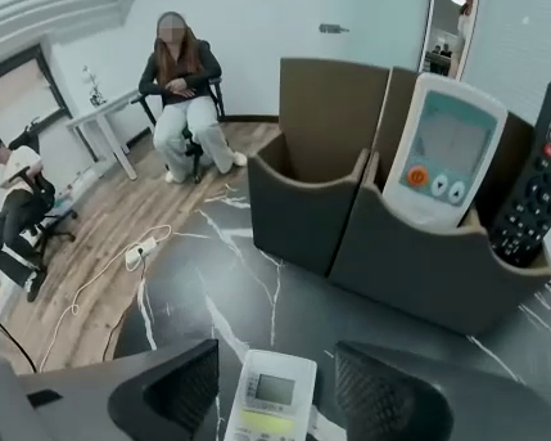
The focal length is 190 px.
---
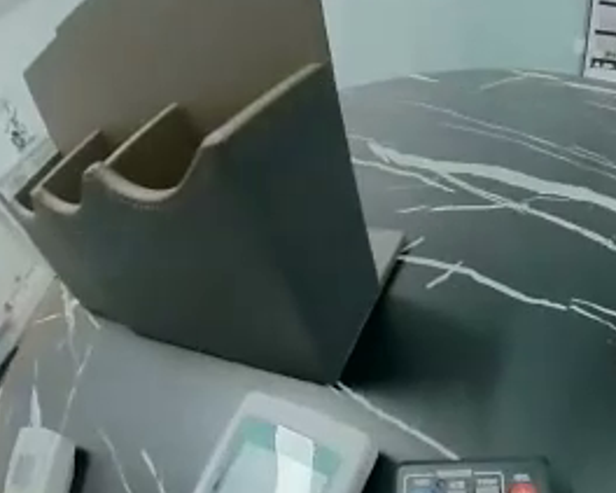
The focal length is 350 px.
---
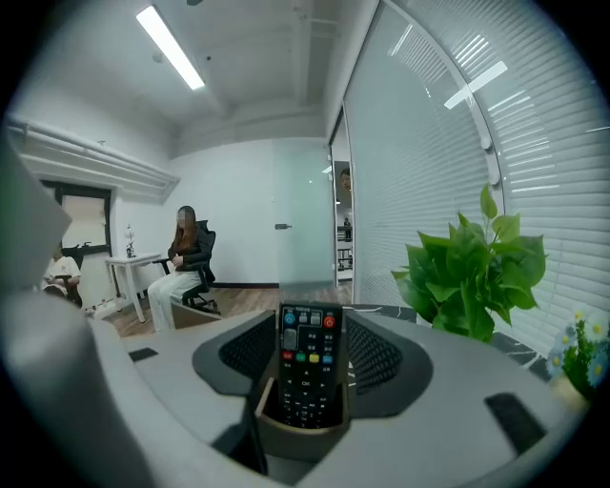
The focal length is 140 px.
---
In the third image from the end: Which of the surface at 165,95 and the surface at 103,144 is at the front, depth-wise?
the surface at 165,95
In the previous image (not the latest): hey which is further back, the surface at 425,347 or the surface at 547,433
the surface at 425,347
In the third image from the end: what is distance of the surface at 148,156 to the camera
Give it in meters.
2.1 m
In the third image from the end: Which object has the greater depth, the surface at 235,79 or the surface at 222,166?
the surface at 235,79
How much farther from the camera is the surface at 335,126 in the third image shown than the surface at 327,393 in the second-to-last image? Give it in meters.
1.5 m
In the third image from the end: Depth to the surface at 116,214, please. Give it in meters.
1.5 m
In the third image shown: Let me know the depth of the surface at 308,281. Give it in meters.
2.3 m
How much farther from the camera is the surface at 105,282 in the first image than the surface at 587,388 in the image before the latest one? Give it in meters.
0.9 m
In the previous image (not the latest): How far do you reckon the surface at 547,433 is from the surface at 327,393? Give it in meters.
0.1 m
